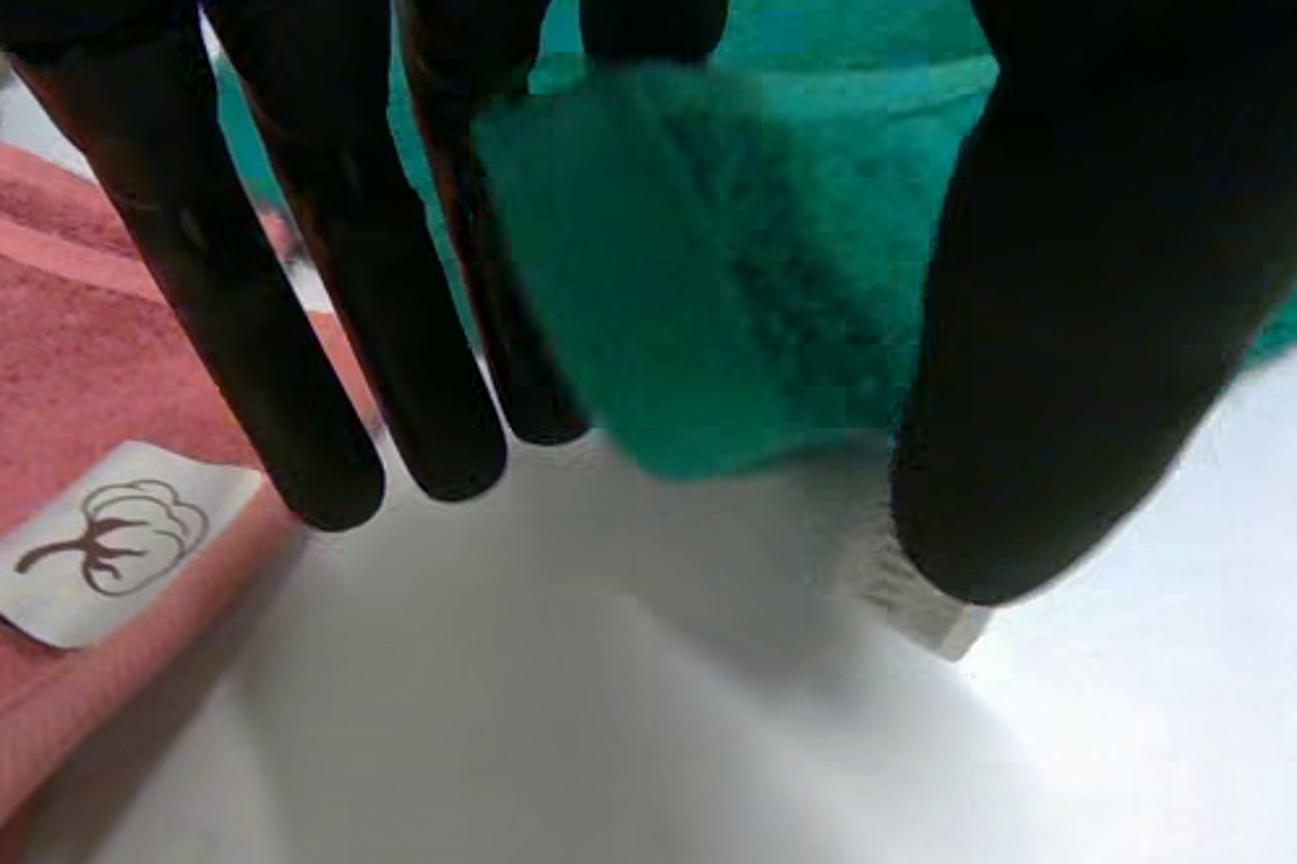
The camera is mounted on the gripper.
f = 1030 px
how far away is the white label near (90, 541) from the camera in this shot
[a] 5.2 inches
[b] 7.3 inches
[b] 7.3 inches
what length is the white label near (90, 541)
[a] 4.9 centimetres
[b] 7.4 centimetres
[a] 4.9 centimetres
